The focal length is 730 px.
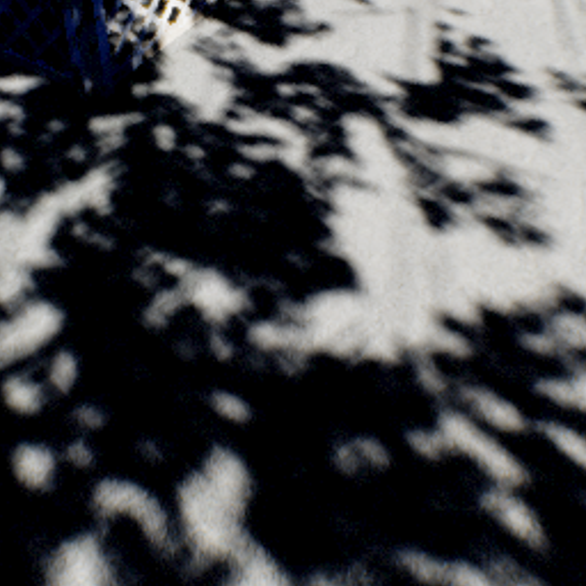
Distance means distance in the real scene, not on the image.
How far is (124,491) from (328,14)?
170 inches

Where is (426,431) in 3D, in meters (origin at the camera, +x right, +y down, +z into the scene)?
(0.59, 0.58, 3.65)

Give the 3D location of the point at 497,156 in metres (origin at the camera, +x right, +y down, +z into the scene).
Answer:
(1.35, -0.93, 4.92)

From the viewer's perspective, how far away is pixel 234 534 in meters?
3.31

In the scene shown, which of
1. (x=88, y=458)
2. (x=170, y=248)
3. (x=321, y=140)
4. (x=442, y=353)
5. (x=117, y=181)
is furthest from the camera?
(x=321, y=140)

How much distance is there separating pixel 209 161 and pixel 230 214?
1.67 feet

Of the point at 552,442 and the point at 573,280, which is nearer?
the point at 552,442

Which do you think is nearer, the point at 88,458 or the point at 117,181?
the point at 88,458

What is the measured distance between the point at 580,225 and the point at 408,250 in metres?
1.07

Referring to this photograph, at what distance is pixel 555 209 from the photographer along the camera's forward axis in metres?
4.62

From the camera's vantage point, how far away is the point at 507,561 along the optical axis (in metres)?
3.33

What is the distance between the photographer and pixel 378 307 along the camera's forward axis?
4.08 m

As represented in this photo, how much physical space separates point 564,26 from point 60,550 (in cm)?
540

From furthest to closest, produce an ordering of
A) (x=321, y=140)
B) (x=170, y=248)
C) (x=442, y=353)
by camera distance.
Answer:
(x=321, y=140) → (x=170, y=248) → (x=442, y=353)

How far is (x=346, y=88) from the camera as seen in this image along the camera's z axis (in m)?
5.35

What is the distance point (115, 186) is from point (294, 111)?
143 cm

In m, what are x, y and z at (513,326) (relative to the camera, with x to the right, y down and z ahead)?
(1.13, 0.13, 4.06)

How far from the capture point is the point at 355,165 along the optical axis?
4793 mm

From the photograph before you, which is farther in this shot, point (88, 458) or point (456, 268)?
point (456, 268)

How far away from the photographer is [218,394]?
3695 mm

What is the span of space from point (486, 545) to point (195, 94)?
339cm

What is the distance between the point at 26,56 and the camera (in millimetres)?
5288

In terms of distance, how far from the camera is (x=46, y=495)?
3.34 metres
